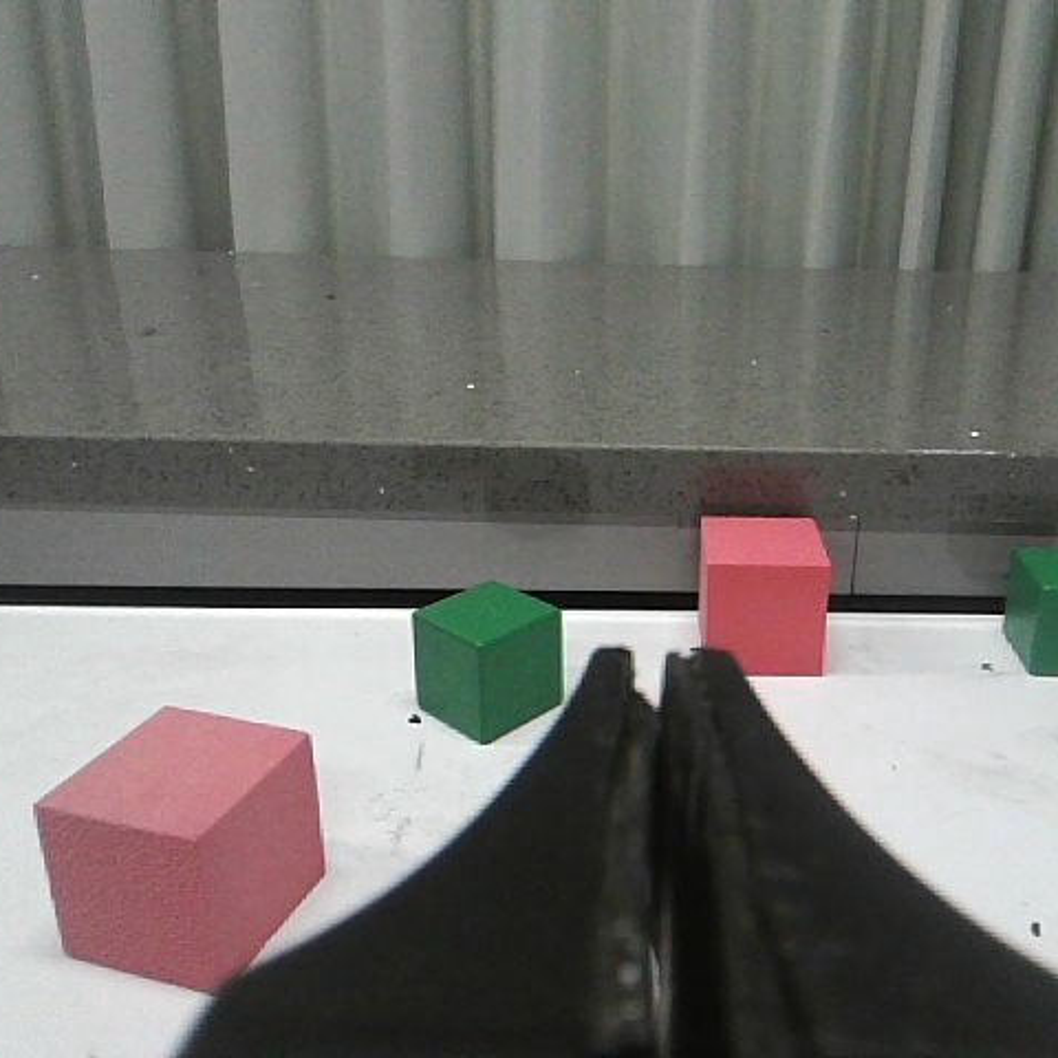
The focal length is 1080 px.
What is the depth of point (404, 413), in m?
0.606
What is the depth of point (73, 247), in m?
1.138
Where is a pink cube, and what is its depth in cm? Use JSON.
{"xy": [179, 843], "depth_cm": 31.9}
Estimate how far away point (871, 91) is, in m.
1.120
